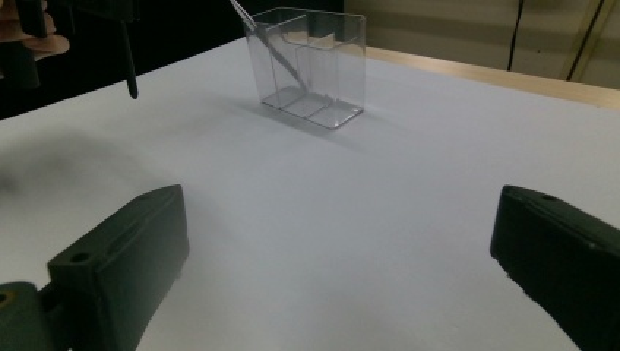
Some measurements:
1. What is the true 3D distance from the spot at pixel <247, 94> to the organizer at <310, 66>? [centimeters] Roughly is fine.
15cm
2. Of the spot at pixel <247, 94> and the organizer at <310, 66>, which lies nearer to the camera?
The organizer at <310, 66>
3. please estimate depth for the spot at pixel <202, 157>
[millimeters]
325mm
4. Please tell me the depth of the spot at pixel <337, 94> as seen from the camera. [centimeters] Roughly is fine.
32cm
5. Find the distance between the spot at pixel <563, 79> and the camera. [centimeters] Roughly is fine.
122cm
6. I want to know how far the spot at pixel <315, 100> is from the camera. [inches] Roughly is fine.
13in
